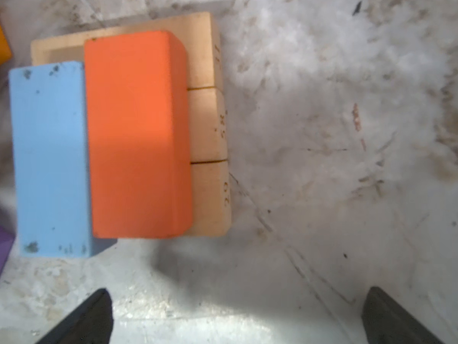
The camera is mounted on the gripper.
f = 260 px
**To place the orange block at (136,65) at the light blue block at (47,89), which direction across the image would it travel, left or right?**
Left.

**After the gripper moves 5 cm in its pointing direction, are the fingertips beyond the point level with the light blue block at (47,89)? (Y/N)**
Y.

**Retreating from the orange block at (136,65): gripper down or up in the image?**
Down.

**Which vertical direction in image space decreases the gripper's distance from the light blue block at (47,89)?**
Up.

